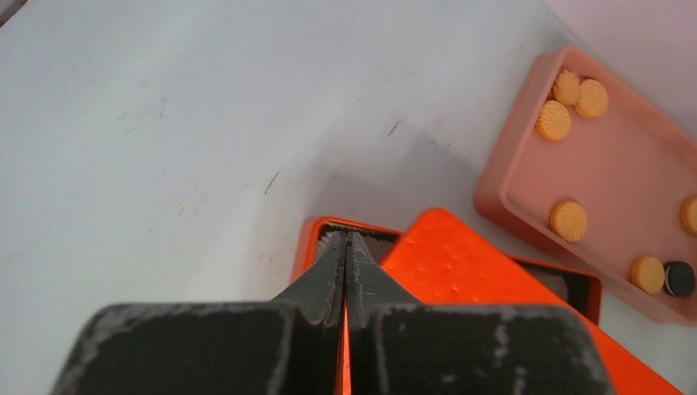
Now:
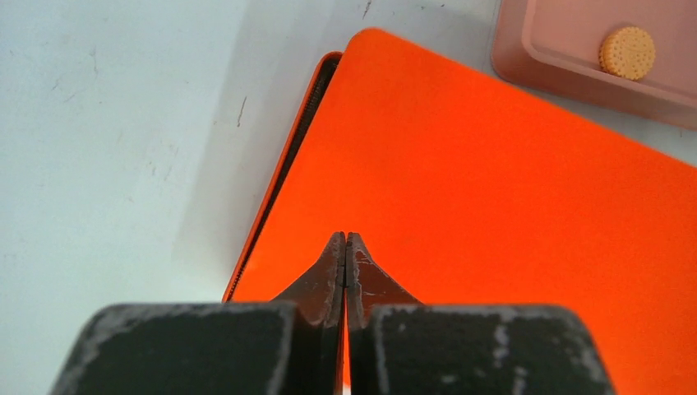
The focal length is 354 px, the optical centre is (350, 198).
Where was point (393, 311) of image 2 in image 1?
on the gripper
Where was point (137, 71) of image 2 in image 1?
[196, 125]
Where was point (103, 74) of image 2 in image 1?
[166, 119]
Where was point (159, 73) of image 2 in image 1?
[213, 132]
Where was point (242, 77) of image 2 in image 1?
[281, 155]
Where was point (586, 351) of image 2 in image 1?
on the gripper
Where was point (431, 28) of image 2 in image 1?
[436, 159]
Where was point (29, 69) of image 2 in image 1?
[104, 98]
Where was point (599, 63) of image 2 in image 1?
[549, 224]
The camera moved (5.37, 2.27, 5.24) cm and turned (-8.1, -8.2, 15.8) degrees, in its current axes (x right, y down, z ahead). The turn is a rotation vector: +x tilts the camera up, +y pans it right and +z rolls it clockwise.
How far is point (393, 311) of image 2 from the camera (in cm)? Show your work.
Same point in image 1: it moves with the camera, so can't triangulate
Estimated depth ~ 3.3 cm
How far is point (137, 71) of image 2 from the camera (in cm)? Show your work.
Same point in image 1: (196, 125)
Lens distortion: small
With the camera's turn undone = (196, 125) rotated by (8.1, 8.2, -15.8) degrees = (229, 115)
Disparity in x = 229 - 137 = 92 px
Pixels from centre = 229 - 350 = -121 px
Depth = (focal length * move right - pixels from centre * move ahead) / disparity = (354 * 5.37 - (-121) * 5.24) / 92 = (1900.98 - (-634.04)) / 92 = 2535.02 / 92 = 27.6 cm
